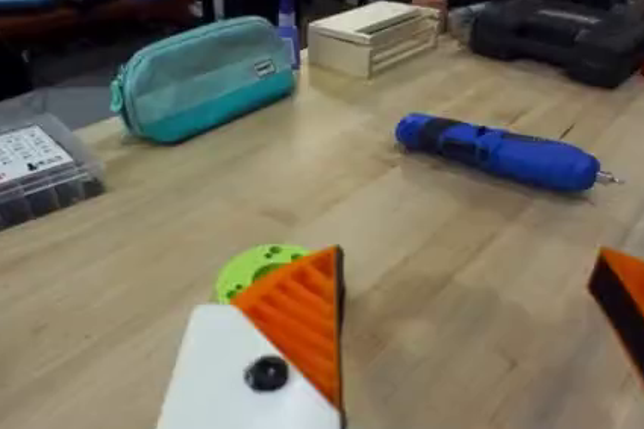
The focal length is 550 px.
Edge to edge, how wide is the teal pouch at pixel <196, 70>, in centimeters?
Close to 10.4 cm.
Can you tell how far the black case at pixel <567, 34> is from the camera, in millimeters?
Somewhere near 777 mm.
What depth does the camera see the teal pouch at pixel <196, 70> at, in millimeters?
Depth: 615 mm.
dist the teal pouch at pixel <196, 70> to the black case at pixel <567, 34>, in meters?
roughly 0.518 m
